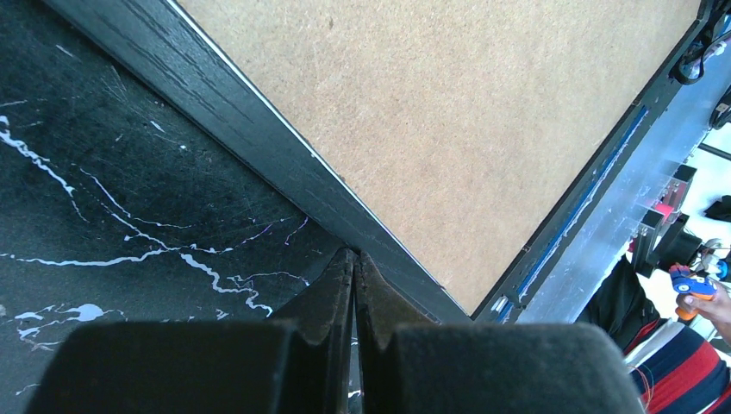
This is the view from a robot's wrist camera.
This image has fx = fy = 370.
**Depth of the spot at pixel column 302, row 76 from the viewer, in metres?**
0.102 m

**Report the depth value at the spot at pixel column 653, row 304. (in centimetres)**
95.1 cm

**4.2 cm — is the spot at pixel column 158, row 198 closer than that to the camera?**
no

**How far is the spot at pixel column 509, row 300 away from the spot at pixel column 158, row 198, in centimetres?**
33.5 cm

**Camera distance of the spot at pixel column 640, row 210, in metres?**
0.649 m

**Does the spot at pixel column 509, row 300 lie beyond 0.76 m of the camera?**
no

